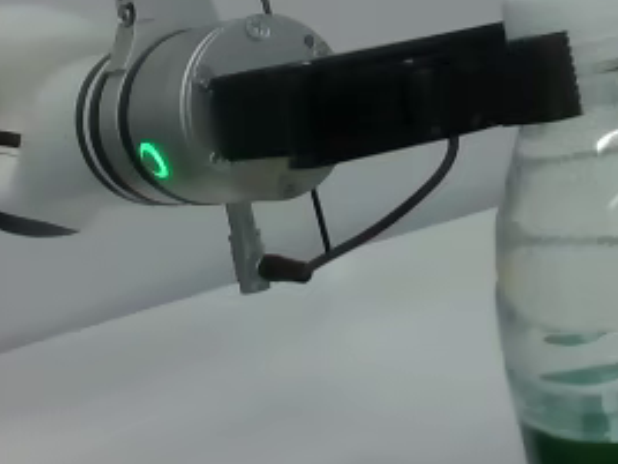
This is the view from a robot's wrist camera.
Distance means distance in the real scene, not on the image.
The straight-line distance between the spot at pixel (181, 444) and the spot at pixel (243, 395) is 4.5 centimeters.
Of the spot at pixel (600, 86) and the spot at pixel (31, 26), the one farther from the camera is the spot at pixel (31, 26).
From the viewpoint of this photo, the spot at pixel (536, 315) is 33.8 centimeters away.
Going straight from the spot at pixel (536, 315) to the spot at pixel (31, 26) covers 21.8 centimeters.
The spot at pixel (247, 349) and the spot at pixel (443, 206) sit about 18.2 centimeters from each other.
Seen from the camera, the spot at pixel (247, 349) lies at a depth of 76.1 centimeters.
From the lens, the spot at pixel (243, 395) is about 71.3 centimeters away.
